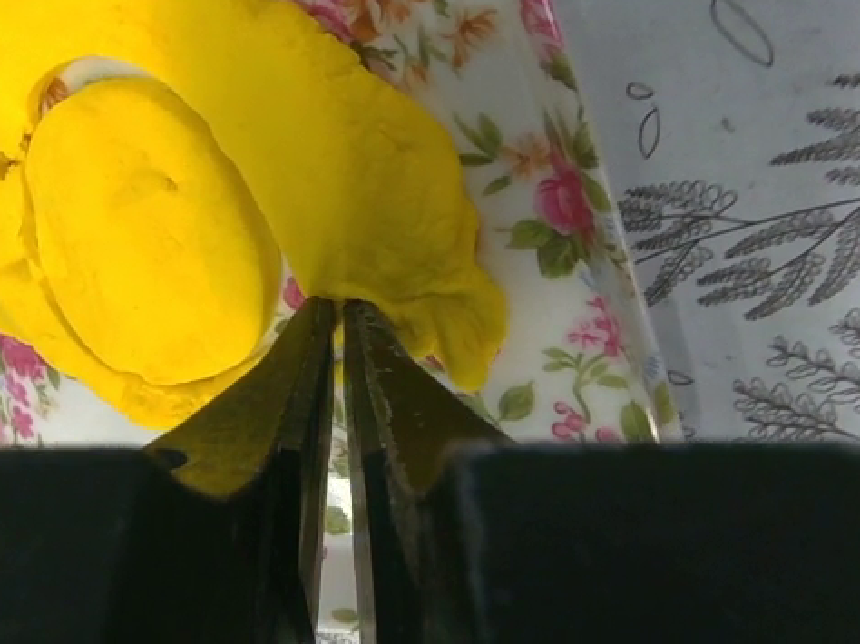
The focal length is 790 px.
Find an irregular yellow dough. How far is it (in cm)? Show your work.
Location: (156, 249)
Opposite edges: (76, 92), (216, 373)
Size in the image = √((216 − 76)² + (373 − 92)²) = 314 px
Real size ≈ 6.6 cm
Distance = focal length × real size / size in the image = 790 × 6.6 / 314 = 16.6 cm
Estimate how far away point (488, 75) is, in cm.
13.0
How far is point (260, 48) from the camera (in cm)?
13.8
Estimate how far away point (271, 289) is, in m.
0.16
